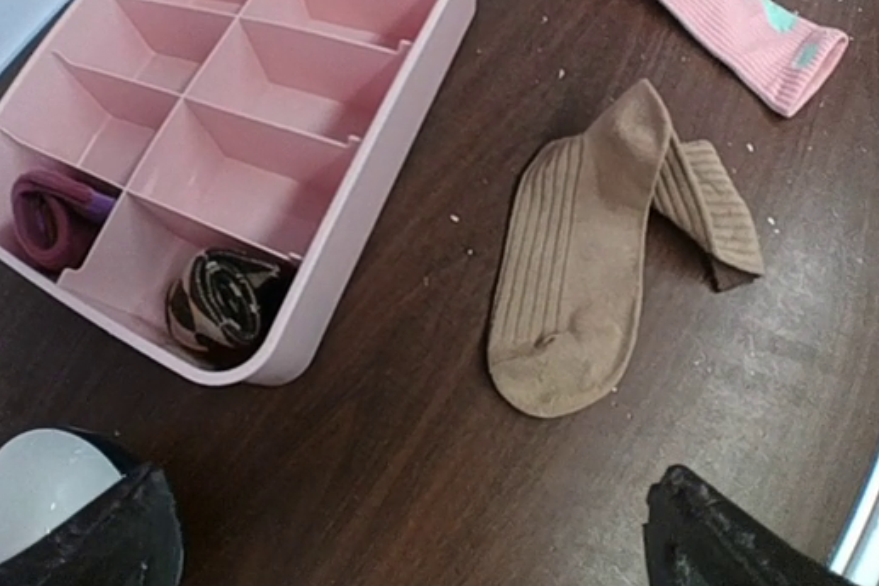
Q1. How much lateral travel brings the tool tip in line with the dark patterned roll? Reply in plain English.
A1. Around 8.0 cm left.

Q2. Guess how far the pinched pink sock is from the lens. Reply in plain English.
A2. The pinched pink sock sits about 32.5 cm away.

Q3. What is the remaining forward travel for the fingers to reach the dark patterned roll? Reply in plain English.
A3. I'd say 13.7 cm.

Q4. side-to-side offset of the pinched pink sock from fingertips
Reply in plain English.
A4. I'd say 25.5 cm right.

